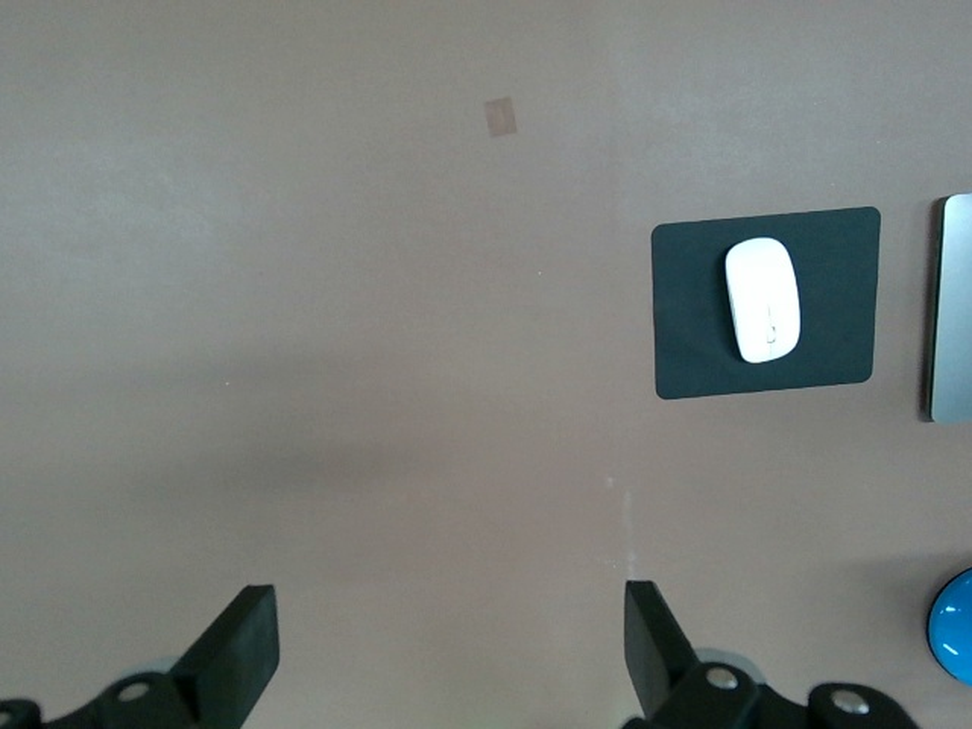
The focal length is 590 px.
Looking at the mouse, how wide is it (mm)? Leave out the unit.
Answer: 62
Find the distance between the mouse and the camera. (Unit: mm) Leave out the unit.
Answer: 518
